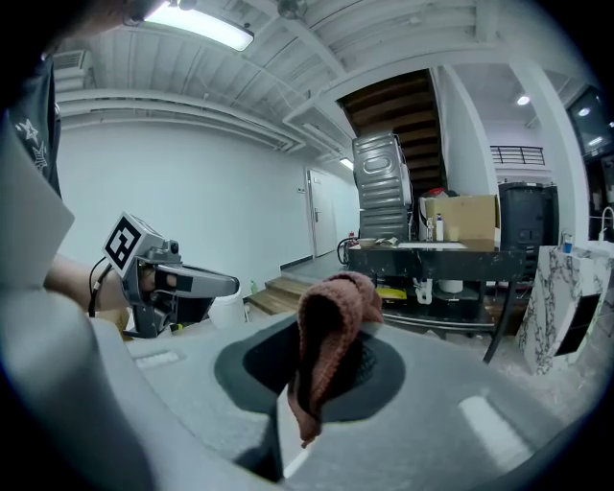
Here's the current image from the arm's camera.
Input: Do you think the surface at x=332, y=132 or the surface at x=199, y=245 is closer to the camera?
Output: The surface at x=199, y=245 is in front.
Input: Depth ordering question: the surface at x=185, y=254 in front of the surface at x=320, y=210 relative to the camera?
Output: Yes
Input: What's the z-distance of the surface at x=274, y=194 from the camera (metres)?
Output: Estimated at 2.47 m.
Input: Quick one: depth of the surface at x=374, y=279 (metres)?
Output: It's 1.32 m away.
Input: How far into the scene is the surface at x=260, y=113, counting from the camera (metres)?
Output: Maybe 1.79 m.
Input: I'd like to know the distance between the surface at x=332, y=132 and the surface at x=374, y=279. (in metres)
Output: They're about 2.84 m apart.
